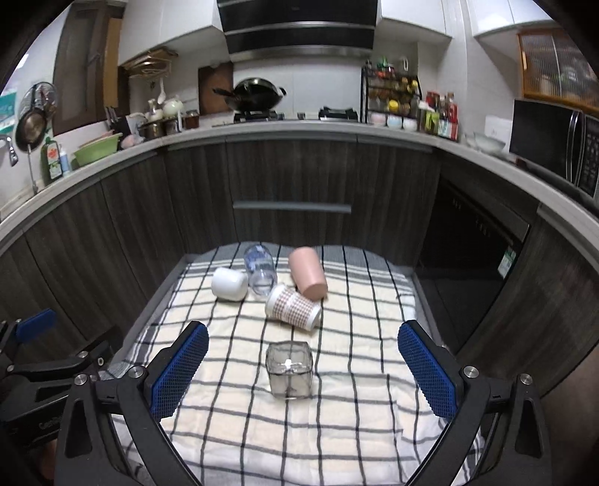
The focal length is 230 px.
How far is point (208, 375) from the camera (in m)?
0.34
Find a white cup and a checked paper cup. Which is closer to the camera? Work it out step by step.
White cup: at (229, 283), depth ≈ 46.5 cm
Checked paper cup: at (293, 307), depth ≈ 41.6 cm
Depths: 41.6 < 46.5
Answer: checked paper cup
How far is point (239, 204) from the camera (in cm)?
112.1
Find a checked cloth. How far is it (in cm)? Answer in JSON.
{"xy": [352, 418], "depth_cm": 28.4}
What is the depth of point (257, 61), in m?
1.10
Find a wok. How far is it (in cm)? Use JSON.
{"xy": [258, 93], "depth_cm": 94.8}
